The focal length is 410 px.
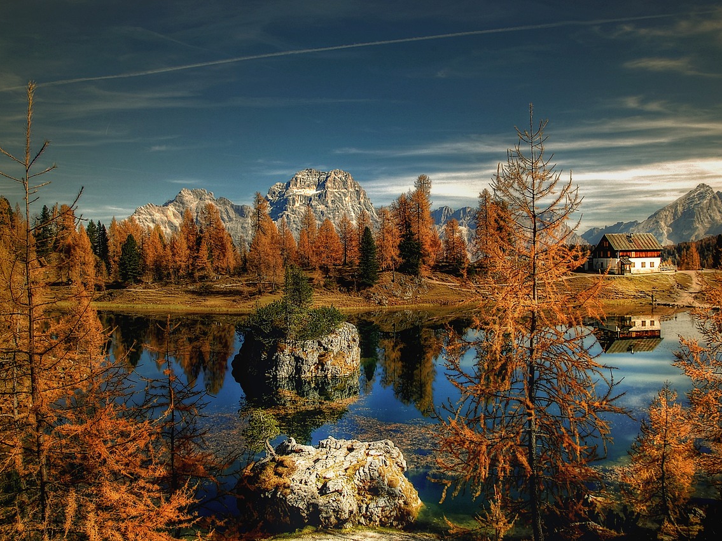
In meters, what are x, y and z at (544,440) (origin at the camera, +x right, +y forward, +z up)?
(5.89, 13.22, -5.46)

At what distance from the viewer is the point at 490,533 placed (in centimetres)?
1747

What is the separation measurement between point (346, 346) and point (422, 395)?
32.3 ft

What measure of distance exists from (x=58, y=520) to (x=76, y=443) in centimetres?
229

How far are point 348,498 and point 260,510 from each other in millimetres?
4354

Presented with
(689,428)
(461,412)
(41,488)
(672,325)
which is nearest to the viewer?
(41,488)

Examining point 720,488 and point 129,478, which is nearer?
point 129,478

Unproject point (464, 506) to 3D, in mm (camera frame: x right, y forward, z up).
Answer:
(5275, 21093, -12124)

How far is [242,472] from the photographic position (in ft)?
74.7

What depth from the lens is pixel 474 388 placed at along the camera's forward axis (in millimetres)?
10908

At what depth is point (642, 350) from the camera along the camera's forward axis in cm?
5221

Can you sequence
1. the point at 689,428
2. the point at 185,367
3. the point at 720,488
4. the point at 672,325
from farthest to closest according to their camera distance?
the point at 672,325, the point at 185,367, the point at 720,488, the point at 689,428

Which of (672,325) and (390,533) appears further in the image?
(672,325)

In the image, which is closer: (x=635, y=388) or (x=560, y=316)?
(x=560, y=316)

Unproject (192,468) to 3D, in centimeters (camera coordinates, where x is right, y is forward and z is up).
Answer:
(-551, 1351, -649)

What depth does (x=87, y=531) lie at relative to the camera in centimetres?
920

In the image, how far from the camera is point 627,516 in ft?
62.6

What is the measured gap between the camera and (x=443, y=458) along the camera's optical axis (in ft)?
83.8

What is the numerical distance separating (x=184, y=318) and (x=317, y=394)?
49388mm

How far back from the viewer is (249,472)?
21636mm

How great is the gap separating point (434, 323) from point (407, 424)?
40.5 metres

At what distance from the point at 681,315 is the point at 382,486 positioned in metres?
80.6

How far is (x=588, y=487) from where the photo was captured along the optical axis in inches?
894
